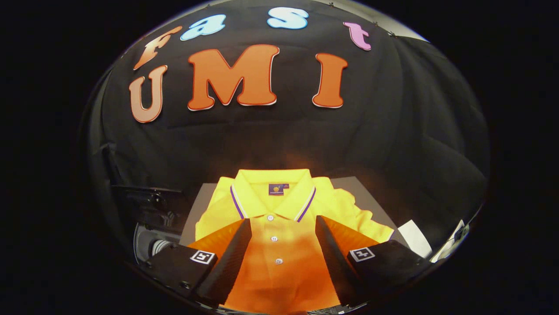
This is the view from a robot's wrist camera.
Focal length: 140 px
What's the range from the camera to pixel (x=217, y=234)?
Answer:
around 0.104 meters
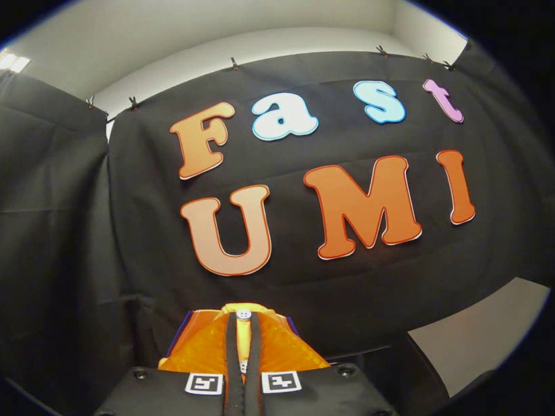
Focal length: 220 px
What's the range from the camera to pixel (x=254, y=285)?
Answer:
around 0.717 meters
